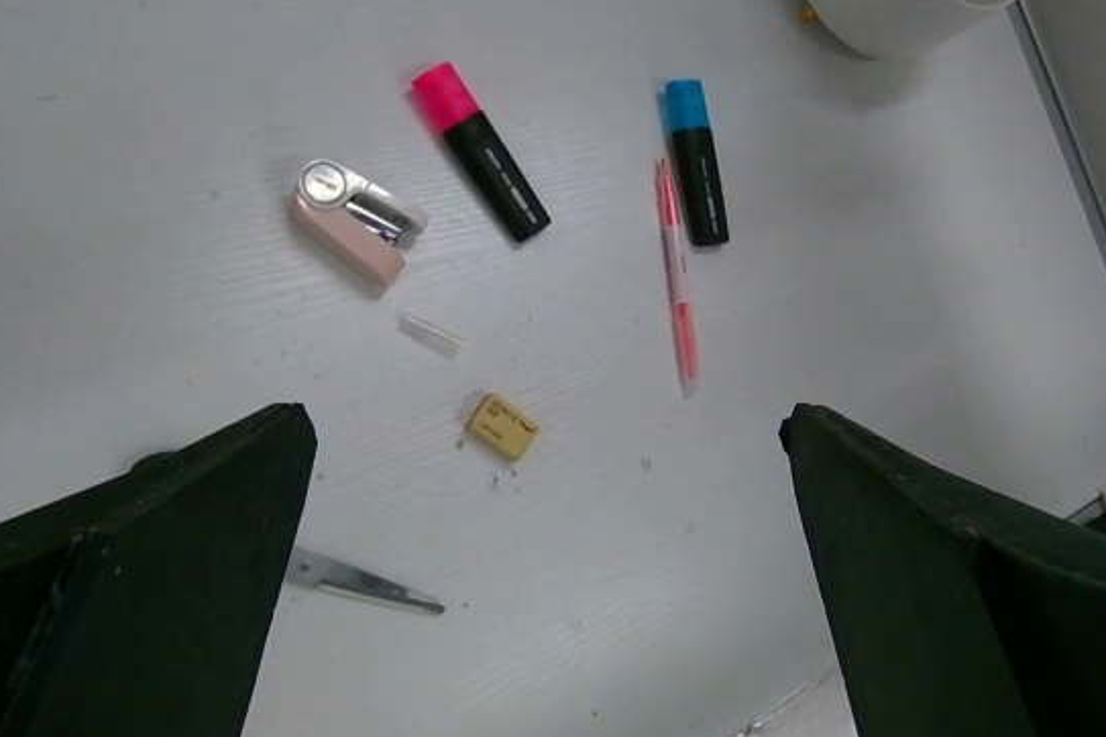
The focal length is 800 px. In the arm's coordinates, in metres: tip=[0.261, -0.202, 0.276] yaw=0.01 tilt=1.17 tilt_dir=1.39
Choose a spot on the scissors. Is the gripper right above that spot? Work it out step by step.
Scissors: pixel (314, 571)
Spot straight below the gripper: (354, 488)
Gap right in the picture ~ -0.016 m
Gap up in the picture ~ -0.038 m
Picture right, in the arm's axes = (cos(yaw), sin(yaw)) = (cos(0.01), sin(0.01)) = (1.000, 0.010)
Picture up, in the arm's axes = (-sin(yaw), cos(yaw)) = (-0.010, 1.000)
Move = gap right * picture right + gap up * picture up = -0.016 * (1.000, 0.010) + (-0.038) * (-0.010, 1.000) = (-0.016, -0.038) m
Target = tip + move = (0.261, -0.202) + (-0.016, -0.038) = (0.245, -0.240) m
Length of the move = sqrt((-0.016)**2 + (-0.038)**2) = 0.041 m
Lined up (within 0.02 m)? 0.041 >= 0.02, so no
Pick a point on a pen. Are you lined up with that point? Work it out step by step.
Pen: pixel (667, 198)
Spot straight below the gripper: (354, 488)
Gap right in the picture ~ 0.176 m
Gap up in the picture ~ 0.176 m
Picture right, in the arm's axes = (cos(yaw), sin(yaw)) = (cos(0.01), sin(0.01)) = (1.000, 0.010)
Picture up, in the arm's axes = (-sin(yaw), cos(yaw)) = (-0.010, 1.000)
Move = gap right * picture right + gap up * picture up = 0.176 * (1.000, 0.010) + 0.176 * (-0.010, 1.000) = (0.174, 0.178) m
Target = tip + move = (0.261, -0.202) + (0.174, 0.178) = (0.435, -0.024) m
Length of the move = sqrt(0.174**2 + 0.178**2) = 0.249 m
Lined up (within 0.02 m)? 0.249 >= 0.02, so no
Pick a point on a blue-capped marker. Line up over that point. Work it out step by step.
Blue-capped marker: pixel (685, 96)
Spot straight below the gripper: (354, 488)
Gap right in the picture ~ 0.184 m
Gap up in the picture ~ 0.240 m
Picture right, in the arm's axes = (cos(yaw), sin(yaw)) = (cos(0.01), sin(0.01)) = (1.000, 0.010)
Picture up, in the arm's axes = (-sin(yaw), cos(yaw)) = (-0.010, 1.000)
Move = gap right * picture right + gap up * picture up = 0.184 * (1.000, 0.010) + 0.240 * (-0.010, 1.000) = (0.182, 0.242) m
Target = tip + move = (0.261, -0.202) + (0.182, 0.242) = (0.443, 0.040) m
Length of the move = sqrt(0.182**2 + 0.242**2) = 0.303 m
Lined up before moving (within 0.02 m)? 0.303 >= 0.02, so no
